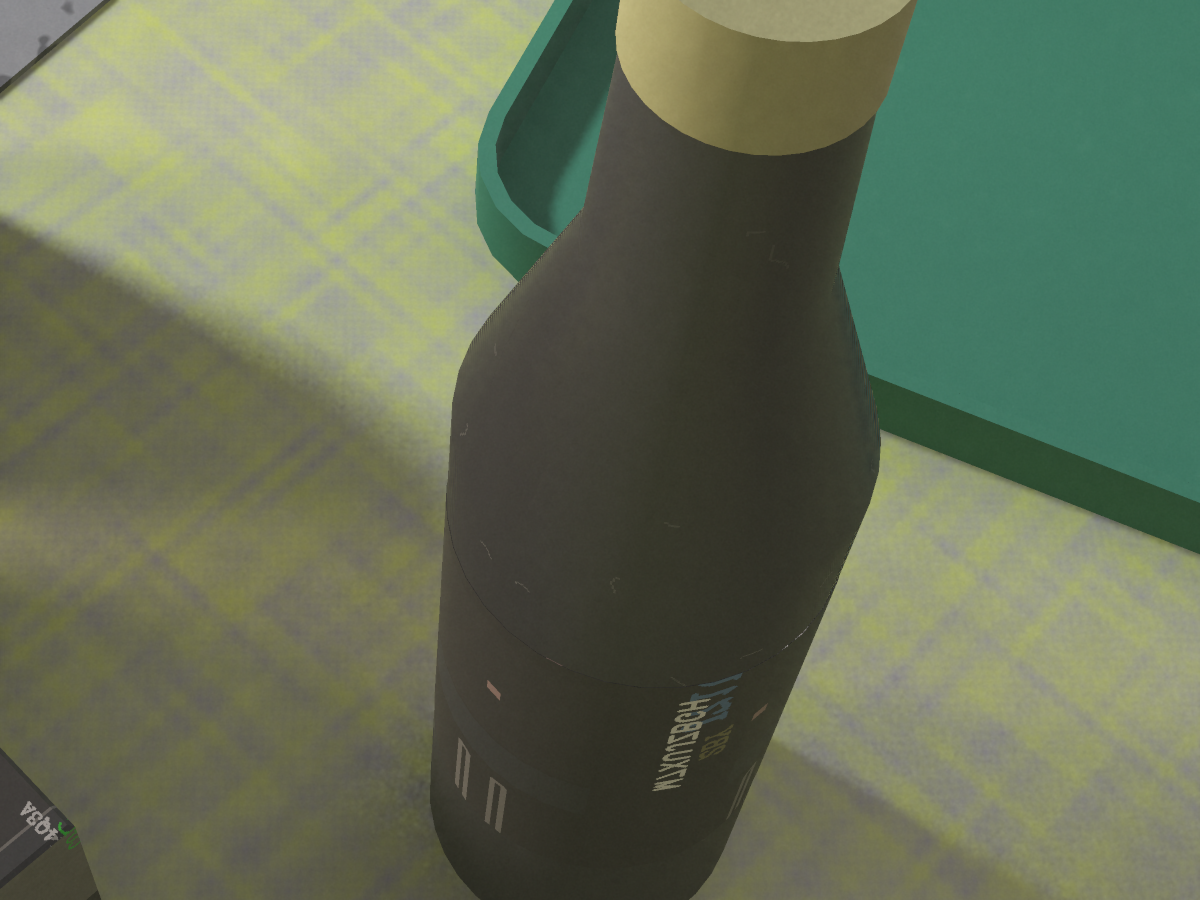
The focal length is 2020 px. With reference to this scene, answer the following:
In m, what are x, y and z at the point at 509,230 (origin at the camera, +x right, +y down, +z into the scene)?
(-0.020, -0.049, 0.449)

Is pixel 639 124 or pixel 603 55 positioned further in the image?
pixel 603 55

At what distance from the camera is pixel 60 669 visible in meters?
0.400

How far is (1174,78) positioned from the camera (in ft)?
1.665

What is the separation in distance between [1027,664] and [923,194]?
12.2cm

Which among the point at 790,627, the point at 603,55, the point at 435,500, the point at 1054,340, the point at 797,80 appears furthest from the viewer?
the point at 603,55

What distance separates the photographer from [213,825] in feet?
1.269

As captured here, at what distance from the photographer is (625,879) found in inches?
13.95

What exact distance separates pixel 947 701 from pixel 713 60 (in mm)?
243

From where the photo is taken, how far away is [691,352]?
0.237m

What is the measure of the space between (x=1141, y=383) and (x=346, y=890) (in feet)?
0.693

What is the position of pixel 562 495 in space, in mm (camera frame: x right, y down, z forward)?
(-5, 6, 257)

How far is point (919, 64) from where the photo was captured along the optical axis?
19.75 inches

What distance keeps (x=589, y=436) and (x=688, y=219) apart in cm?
4.1

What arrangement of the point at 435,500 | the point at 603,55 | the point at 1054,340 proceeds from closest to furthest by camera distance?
the point at 435,500
the point at 1054,340
the point at 603,55

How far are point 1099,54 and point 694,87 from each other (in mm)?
335

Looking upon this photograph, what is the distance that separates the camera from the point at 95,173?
1.523 feet

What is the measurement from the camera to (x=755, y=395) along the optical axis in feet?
0.798

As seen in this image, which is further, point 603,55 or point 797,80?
point 603,55

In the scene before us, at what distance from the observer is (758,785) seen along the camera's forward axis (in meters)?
0.402

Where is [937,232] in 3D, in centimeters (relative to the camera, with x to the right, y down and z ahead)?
(7.9, -5.1, 47.5)

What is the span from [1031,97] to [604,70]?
0.349 feet
